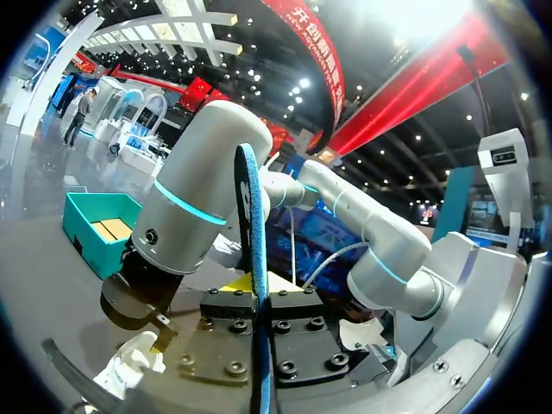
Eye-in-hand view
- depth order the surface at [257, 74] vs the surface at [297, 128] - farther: the surface at [297, 128]
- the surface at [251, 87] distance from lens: 5.6 metres
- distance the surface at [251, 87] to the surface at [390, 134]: 5.1 metres
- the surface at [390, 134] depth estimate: 4.7 metres
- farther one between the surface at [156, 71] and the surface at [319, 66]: the surface at [156, 71]
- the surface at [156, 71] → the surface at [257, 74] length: 4.9 metres
